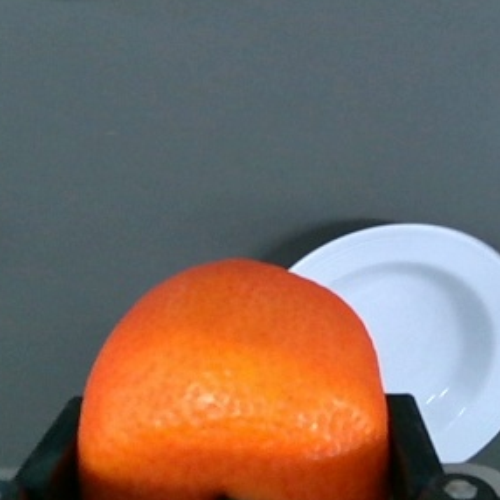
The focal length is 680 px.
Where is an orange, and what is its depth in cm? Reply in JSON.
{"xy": [233, 416], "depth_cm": 11.9}
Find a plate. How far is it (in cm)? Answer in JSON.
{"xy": [443, 305], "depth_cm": 50.6}
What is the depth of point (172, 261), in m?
0.48
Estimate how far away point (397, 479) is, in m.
0.13
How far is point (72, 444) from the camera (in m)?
0.14
